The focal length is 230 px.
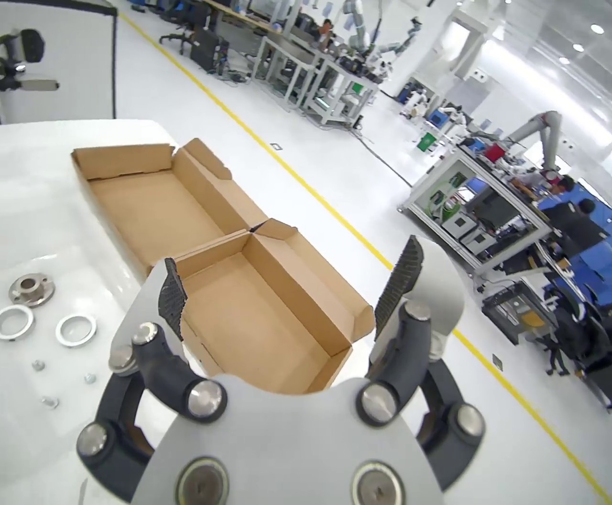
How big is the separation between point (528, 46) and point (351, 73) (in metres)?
4.584

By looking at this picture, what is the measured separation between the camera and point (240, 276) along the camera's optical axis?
0.508m

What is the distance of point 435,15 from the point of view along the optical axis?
488.1 cm

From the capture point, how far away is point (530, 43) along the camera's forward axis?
4.228 meters

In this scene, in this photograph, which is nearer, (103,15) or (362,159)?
(103,15)

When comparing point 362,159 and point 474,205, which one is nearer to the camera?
point 474,205

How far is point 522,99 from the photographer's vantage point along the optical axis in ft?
15.240

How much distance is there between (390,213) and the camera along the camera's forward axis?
275.0 cm

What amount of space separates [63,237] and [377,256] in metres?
2.034

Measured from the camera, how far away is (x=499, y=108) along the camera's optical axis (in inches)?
197.16

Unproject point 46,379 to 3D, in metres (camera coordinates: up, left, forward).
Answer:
(-0.176, 0.321, 0.273)

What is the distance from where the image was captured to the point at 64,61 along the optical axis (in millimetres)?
663

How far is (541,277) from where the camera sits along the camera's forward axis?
7.689ft

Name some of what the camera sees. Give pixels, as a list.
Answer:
- metal flange [31,287]

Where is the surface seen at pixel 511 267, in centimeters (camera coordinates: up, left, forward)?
(-27.5, -243.7, 245.6)

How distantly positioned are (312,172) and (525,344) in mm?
2962

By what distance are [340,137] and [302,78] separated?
108.2 cm

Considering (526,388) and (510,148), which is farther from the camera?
(510,148)
